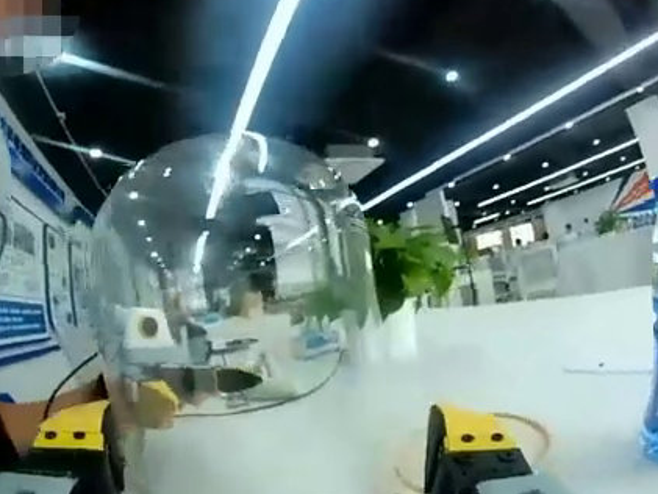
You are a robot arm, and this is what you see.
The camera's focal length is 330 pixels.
Please tell me the depth of the spot at (x=47, y=322) as seen from the camera. Report lengths in metres. Answer in JSON.

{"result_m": 2.03}

What depth would a depth sensor at the camera report for the spot at (x=69, y=111) (metres)? Answer in JSON.

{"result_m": 2.27}

How much distance separates the camera from the spot at (x=313, y=85) (metres)? Answer in JSON.

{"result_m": 2.88}

How much distance lies between the spot at (x=69, y=111) and the spot at (x=321, y=68), point to point (metres)? Answer in JSON.

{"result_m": 2.45}

I'm trying to figure out if the spot at (x=216, y=124) or the spot at (x=316, y=22) is closer to the camera. Which? Answer in JSON.

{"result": "spot at (x=316, y=22)"}

Give me the range from the camera to the spot at (x=53, y=327). Report lengths in metres. Answer in JSON.

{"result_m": 2.14}

What's the camera depth reading for the spot at (x=321, y=68) (metres)? Answer in JSON.

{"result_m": 2.67}

Length of the straight line joining the spot at (x=316, y=22) and the spot at (x=47, y=322) (metres)? Answer in JSON.

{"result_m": 3.36}

